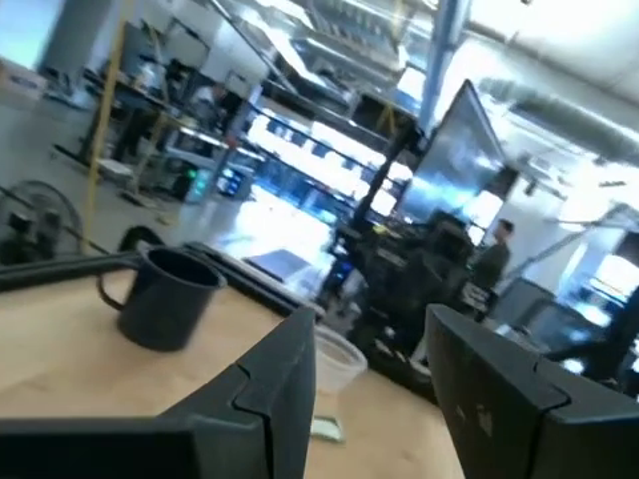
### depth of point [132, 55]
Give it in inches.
Somewhere near 163.7 in.

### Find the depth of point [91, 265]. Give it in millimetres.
I'd say 564 mm.

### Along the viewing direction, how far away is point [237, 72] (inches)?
It's about 201.3 in away.

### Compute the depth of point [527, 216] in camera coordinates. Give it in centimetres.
Roughly 462.6 cm.

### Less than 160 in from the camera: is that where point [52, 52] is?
No.

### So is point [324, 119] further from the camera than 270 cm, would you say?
Yes.

